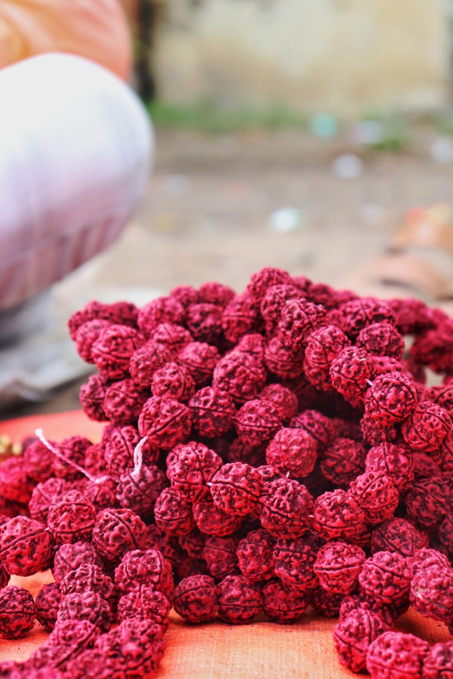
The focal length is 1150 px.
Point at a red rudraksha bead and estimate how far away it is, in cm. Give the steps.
Location: (323, 353)
Endpoints: (314, 385), (332, 325)
Apparent span = √((332 − 314)² + (385 − 325)²) = 63 px
Physical span ≈ 2.3 cm
Distance = focal length × physical span / apparent span = 1150 × 2.3 / 63 = 42.0 cm
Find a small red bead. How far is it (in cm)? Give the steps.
Location: (197, 599)
Endpoints: (194, 622), (199, 575)
Apparent span = √((199 − 194)² + (622 − 575)²) = 47 px
Physical span ≈ 1.7 cm
Distance = focal length × physical span / apparent span = 1150 × 1.7 / 47 = 41.6 cm
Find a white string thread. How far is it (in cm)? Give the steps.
Location: (69, 461)
Endpoints: (34, 433), (101, 483)
Apparent span = √((101 − 34)² + (483 − 433)²) = 84 px
Physical span ≈ 3.4 cm
Distance = focal length × physical span / apparent span = 1150 × 3.4 / 84 = 46.5 cm
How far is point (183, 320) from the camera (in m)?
0.474
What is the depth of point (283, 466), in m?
0.423
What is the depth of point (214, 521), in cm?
42.1
